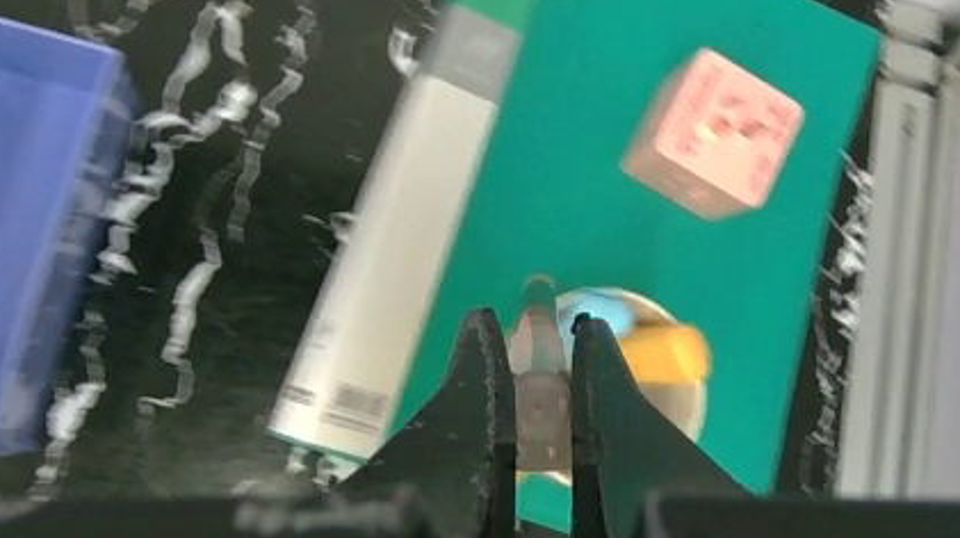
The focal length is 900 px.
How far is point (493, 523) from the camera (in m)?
0.08
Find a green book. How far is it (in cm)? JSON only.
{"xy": [582, 5], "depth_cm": 48.3}
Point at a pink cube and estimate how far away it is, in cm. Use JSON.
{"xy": [714, 140], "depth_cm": 43.2}
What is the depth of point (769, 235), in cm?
49.7
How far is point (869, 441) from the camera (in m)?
0.50
